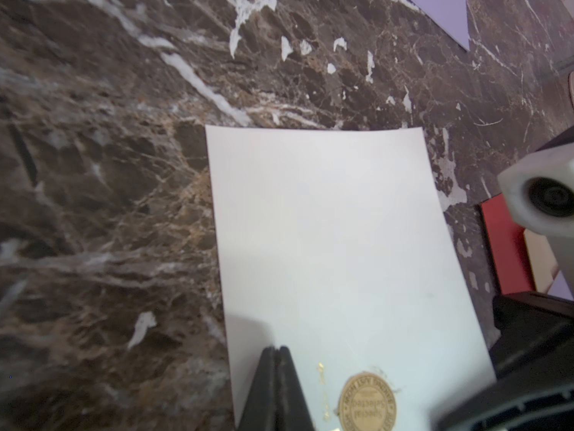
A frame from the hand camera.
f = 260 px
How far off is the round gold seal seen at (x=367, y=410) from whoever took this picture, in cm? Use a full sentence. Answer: The estimated depth of the round gold seal seen at (x=367, y=410) from the camera is 11.7 cm.
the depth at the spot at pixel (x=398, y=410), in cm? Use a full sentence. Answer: From the viewpoint of this photo, the spot at pixel (x=398, y=410) is 12.6 cm away.
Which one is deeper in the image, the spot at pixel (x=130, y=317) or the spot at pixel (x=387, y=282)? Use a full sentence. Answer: Of the spot at pixel (x=387, y=282) and the spot at pixel (x=130, y=317), the one sitting further away is the spot at pixel (x=387, y=282).
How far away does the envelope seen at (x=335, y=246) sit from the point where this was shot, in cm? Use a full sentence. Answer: The z-distance from the camera to the envelope seen at (x=335, y=246) is 12.1 cm.
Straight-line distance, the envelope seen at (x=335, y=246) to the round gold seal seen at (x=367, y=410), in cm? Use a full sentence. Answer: The distance from the envelope seen at (x=335, y=246) to the round gold seal seen at (x=367, y=410) is 7.0 cm.
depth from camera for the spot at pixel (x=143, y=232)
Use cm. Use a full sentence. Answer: The camera is separated from the spot at pixel (x=143, y=232) by 8.2 cm.
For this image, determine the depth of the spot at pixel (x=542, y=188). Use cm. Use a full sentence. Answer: The range from the camera to the spot at pixel (x=542, y=188) is 12.0 cm.
